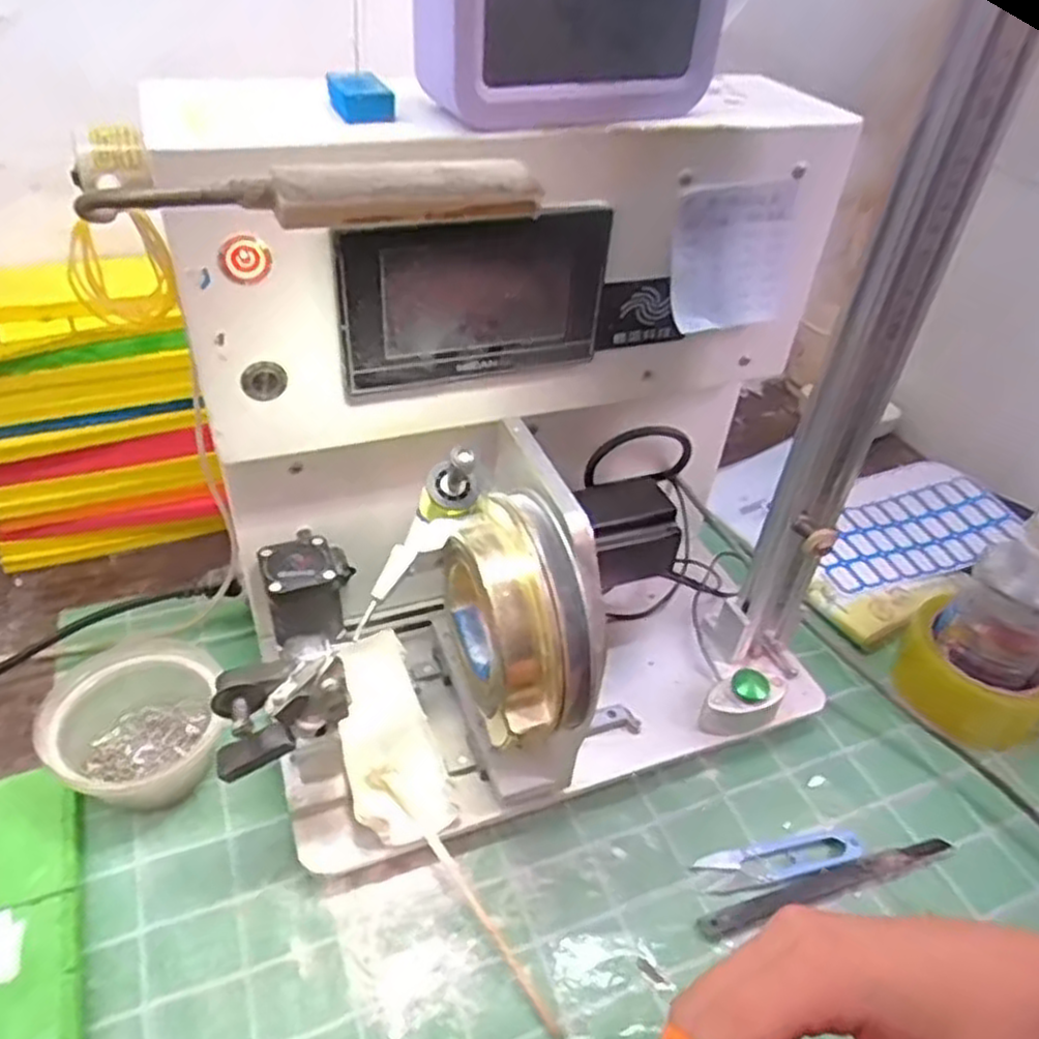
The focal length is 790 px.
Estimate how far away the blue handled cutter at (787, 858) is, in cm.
45.3
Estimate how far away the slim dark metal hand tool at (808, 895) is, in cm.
44.3
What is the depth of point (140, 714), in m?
0.43
